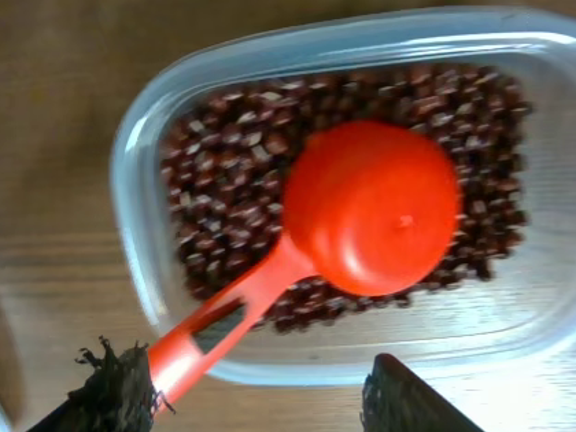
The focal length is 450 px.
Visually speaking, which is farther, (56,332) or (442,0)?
(56,332)

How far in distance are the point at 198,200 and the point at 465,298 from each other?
153 millimetres

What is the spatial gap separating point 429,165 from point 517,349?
0.07m

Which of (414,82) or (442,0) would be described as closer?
(414,82)

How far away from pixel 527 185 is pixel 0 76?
240 millimetres

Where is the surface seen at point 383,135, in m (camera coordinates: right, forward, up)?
(0.030, 0.143, 0.026)

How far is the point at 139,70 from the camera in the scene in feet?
0.65

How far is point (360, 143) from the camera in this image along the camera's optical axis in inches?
5.56

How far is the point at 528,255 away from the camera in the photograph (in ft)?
0.73

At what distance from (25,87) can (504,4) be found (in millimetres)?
215

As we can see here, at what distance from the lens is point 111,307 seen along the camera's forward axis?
24.0 centimetres

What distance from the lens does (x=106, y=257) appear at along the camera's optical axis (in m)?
0.23

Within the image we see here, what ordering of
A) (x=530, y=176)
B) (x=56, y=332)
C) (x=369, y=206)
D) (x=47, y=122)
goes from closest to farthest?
(x=369, y=206)
(x=530, y=176)
(x=47, y=122)
(x=56, y=332)

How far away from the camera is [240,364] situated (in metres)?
0.16

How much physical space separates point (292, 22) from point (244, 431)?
0.747 ft

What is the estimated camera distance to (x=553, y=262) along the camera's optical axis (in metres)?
0.23

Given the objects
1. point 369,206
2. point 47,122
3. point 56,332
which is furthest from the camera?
point 56,332

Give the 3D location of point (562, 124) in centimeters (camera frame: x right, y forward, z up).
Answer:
(10.2, 16.9, 3.4)

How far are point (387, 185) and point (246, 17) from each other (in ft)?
0.34

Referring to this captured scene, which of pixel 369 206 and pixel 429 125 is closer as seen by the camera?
pixel 369 206

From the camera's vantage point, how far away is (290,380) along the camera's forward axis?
0.16 m

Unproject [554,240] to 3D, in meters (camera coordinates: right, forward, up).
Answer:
(0.127, 0.218, -0.012)

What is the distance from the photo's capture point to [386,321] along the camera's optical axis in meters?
0.24
